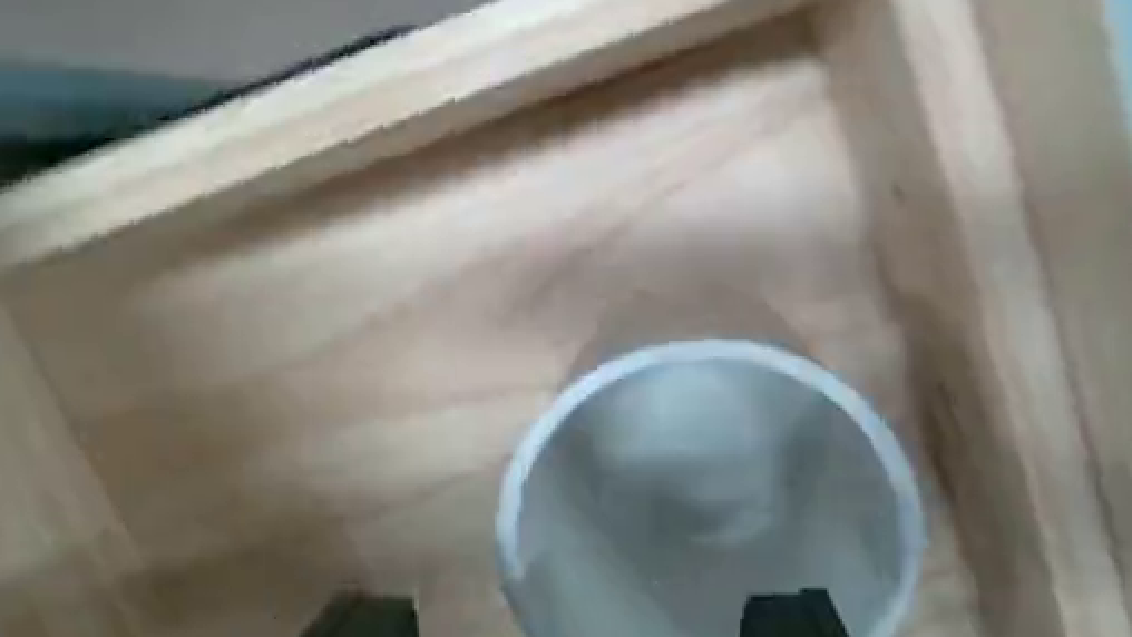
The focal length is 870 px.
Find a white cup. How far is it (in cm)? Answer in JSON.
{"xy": [700, 477], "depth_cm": 27.9}
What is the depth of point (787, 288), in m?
0.266
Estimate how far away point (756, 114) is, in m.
0.254
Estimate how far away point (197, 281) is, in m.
0.269
